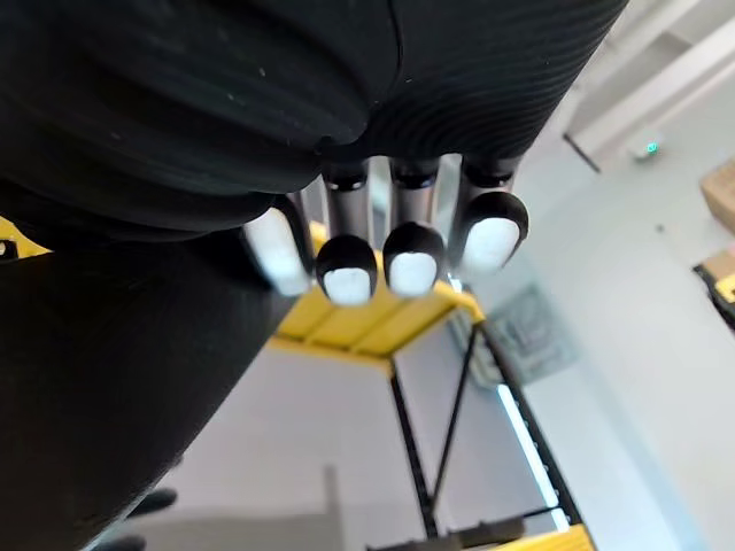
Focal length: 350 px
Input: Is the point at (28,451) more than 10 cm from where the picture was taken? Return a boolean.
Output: false
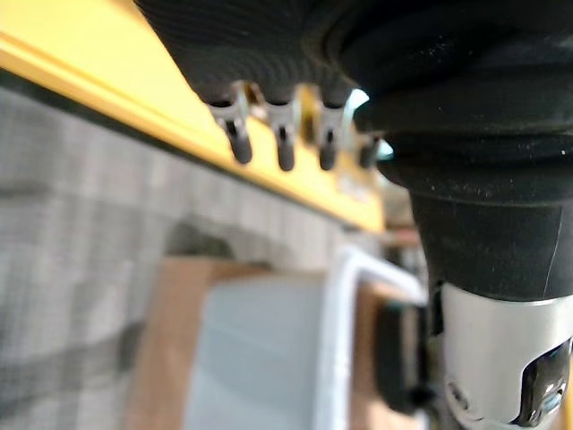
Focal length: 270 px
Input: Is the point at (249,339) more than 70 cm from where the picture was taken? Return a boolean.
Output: false
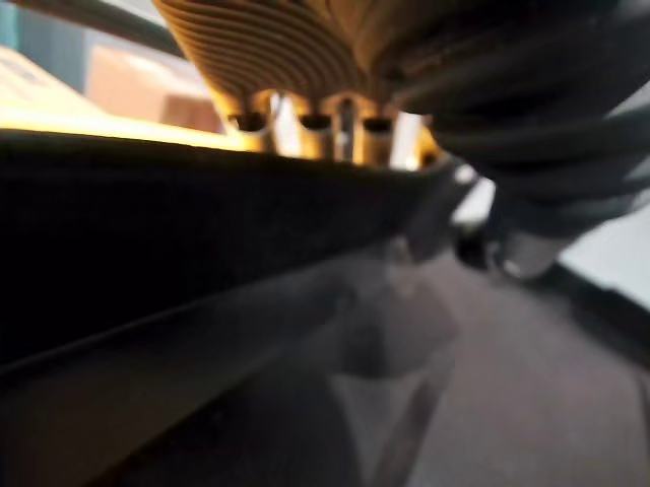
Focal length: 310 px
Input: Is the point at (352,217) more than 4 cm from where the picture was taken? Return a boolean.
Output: true
